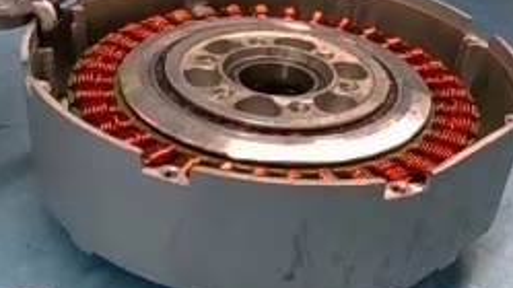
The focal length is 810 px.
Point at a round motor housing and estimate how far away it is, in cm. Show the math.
Position in the image: (246, 153)
Endpoints: (28, 81), (503, 186)
Size in pixels = √((503 - 28)² + (186 - 81)²) = 486 px
True size ≈ 8.3 cm
Depth = focal length · true size / size in pixels = 810 · 8.3 / 486 = 13.8 cm
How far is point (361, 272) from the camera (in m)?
0.129
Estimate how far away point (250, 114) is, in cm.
14.1
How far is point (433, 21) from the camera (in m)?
0.173
